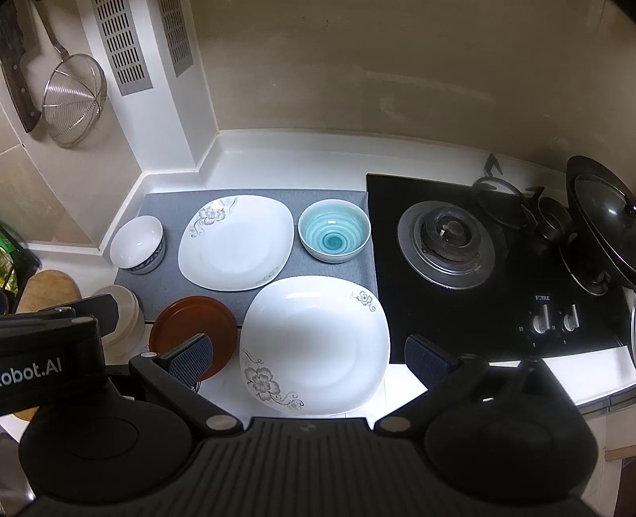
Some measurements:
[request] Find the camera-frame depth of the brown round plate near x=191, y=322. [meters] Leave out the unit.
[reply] 0.447
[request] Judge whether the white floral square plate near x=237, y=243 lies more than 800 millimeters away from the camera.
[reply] No
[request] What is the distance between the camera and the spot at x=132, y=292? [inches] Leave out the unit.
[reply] 18.8
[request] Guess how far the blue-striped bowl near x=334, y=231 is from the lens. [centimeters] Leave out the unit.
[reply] 52.8
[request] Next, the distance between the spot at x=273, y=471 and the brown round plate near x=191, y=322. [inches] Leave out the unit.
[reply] 17.5
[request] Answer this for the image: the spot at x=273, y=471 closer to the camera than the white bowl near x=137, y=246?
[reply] Yes
